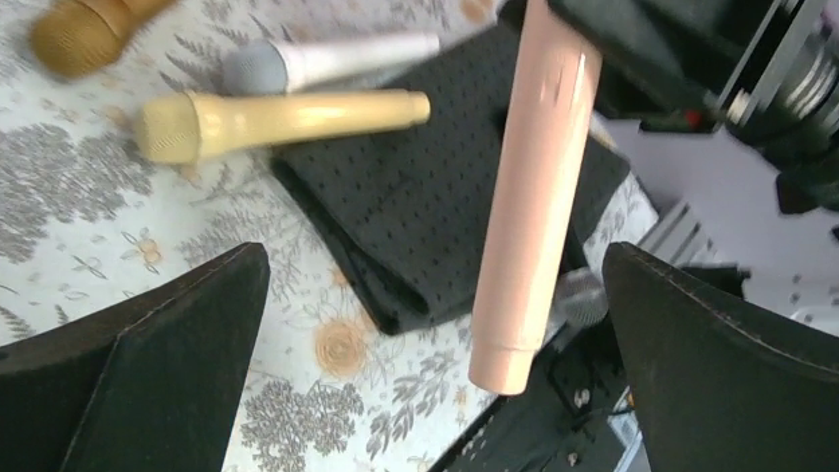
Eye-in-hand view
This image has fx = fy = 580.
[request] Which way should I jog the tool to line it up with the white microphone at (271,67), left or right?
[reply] left
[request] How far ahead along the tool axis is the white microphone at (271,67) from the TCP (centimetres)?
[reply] 24.9 cm
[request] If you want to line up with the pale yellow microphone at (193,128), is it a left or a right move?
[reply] left
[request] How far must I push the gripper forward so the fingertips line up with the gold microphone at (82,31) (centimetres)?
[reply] 20.9 cm
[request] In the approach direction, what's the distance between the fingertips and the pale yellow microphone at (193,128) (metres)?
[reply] 0.175 m
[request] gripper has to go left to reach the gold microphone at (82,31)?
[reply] yes
